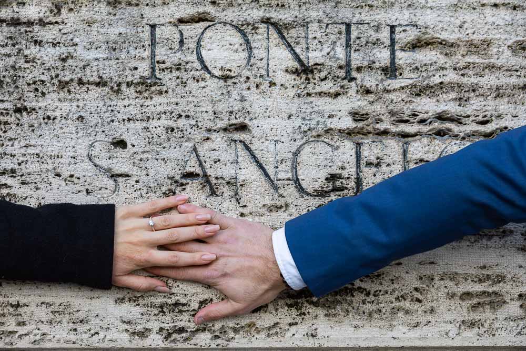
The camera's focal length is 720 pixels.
The z-distance from the camera to the engraved letter @ column 289, row 48 is 43.7 inches.
